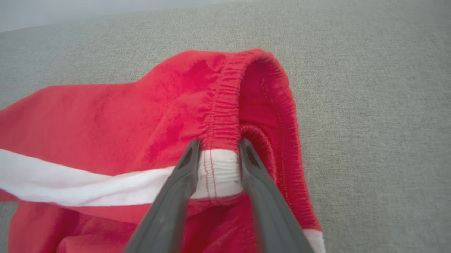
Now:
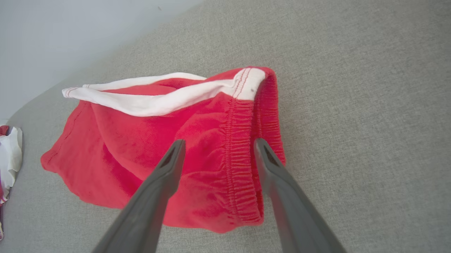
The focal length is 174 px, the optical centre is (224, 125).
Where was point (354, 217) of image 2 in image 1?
out of view
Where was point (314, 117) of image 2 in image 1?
[348, 195]
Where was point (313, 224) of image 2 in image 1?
on the gripper
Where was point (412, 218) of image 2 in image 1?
out of view
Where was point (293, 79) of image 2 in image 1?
[334, 136]
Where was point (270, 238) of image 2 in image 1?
out of view
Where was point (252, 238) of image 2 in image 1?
out of view
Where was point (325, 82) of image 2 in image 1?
[369, 153]
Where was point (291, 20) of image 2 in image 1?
[344, 64]
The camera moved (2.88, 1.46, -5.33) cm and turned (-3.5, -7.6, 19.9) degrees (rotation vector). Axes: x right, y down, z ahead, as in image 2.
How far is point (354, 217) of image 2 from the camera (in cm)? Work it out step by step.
Match in image 1: out of view, so can't triangulate
Estimated depth ≈ 13.8 cm
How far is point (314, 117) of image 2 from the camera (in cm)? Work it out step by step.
Match in image 1: (348, 195)
Lens distortion: small
With the camera's turn undone = (348, 195) rotated by (3.5, 7.6, -19.9) degrees = (401, 136)
Disparity in x = 401 − 314 = 87 px
Pixels from centre = 401 − 224 = 177 px
Depth = (focal length × move right − pixels from centre × move ahead) / disparity = (174 × 2.88 − 177 × (-5.33)) / 87 = (501.12 − (-943.41)) / 87 = 1444.53 / 87 = 16.6 cm
